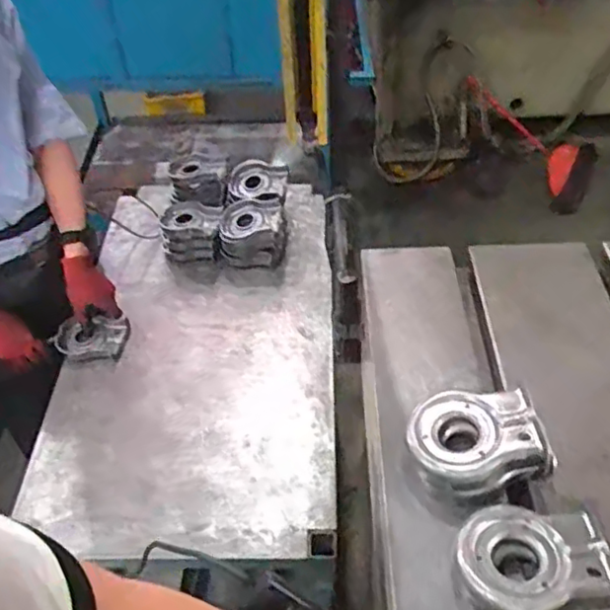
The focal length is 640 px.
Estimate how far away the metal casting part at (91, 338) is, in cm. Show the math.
Edges: (52, 339), (129, 335)
True size ≈ 14.4 cm
Size in pixels = √((129 - 52)² + (339 - 335)²) = 77 px
Depth = focal length × true size / size in pixels = 640 × 14.4 / 77 = 119.7 cm
